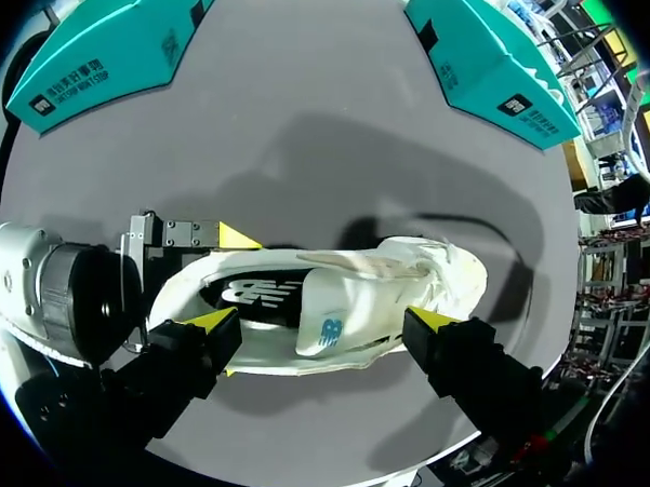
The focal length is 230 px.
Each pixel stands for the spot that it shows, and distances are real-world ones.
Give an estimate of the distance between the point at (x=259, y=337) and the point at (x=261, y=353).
It comes to 1.0 inches.

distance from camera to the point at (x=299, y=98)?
That's 8.7 inches.

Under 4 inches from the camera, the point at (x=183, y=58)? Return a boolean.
false

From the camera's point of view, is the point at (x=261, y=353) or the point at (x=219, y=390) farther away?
Farther: the point at (x=219, y=390)

